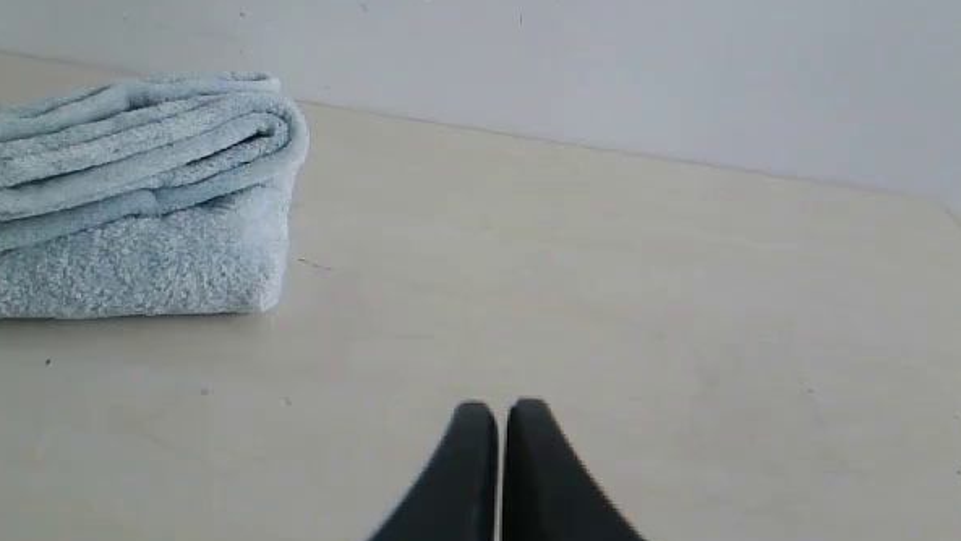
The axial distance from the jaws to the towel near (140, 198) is 282 mm.
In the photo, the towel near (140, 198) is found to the left of the gripper.
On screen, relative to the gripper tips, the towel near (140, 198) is higher.
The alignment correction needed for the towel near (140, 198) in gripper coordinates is 179 mm to the left and 45 mm down.
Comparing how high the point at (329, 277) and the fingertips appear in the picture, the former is higher.
